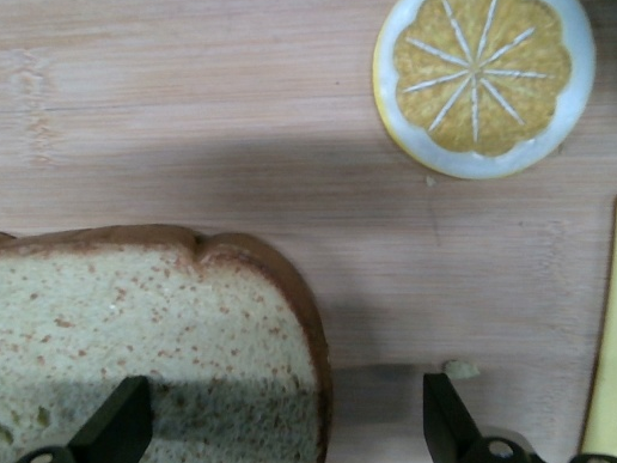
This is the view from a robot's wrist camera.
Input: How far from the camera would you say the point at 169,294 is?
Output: about 13.7 cm
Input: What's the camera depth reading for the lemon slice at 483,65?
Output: about 12.1 cm
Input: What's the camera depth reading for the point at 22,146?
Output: about 15.0 cm
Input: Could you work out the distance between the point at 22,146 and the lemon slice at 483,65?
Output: about 14.4 cm
